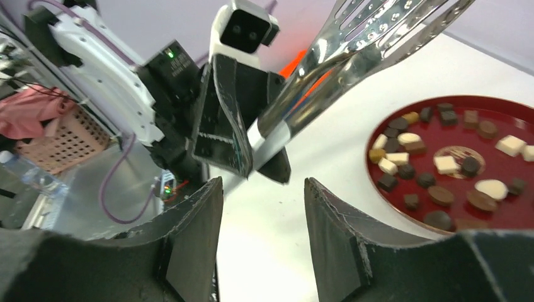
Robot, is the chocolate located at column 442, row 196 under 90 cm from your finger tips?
Yes
